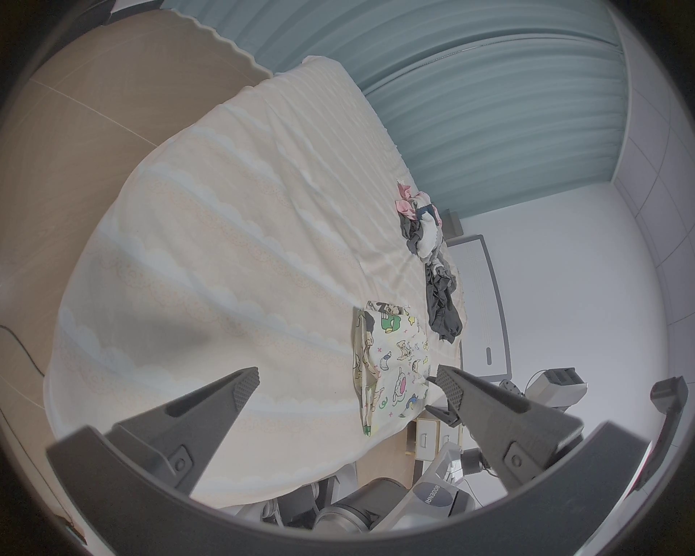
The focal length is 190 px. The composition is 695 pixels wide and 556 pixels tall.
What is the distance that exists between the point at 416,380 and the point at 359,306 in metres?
0.199

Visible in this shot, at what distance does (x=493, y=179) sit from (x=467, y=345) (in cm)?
161.3

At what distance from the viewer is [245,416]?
0.126 metres

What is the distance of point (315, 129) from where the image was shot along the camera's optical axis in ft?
1.074

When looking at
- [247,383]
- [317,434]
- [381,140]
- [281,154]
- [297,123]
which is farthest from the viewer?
[381,140]

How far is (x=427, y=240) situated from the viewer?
663mm

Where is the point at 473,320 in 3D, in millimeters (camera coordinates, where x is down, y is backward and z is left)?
(395, -1524, -1168)

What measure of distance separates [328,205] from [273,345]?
0.234 metres

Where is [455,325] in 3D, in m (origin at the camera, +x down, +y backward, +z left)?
(0.220, -0.784, -0.499)

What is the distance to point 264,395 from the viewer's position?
0.146 metres

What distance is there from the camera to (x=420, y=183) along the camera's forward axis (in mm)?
1640

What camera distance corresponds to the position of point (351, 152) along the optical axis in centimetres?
44.1

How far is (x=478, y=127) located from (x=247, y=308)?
1833 mm

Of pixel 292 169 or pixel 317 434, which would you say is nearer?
pixel 317 434

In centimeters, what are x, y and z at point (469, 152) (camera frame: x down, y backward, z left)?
(-106.8, -123.3, -103.4)

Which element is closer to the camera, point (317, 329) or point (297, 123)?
point (317, 329)

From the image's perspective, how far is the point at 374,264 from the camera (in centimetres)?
39.3

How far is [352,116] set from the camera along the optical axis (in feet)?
1.762

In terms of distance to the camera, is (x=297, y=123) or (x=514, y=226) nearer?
(x=297, y=123)

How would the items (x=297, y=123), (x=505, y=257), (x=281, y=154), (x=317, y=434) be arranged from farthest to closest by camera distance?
1. (x=505, y=257)
2. (x=297, y=123)
3. (x=281, y=154)
4. (x=317, y=434)

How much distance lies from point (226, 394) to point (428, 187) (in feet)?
6.747

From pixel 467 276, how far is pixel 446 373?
6.604 ft

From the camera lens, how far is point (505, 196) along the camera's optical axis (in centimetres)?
158.0
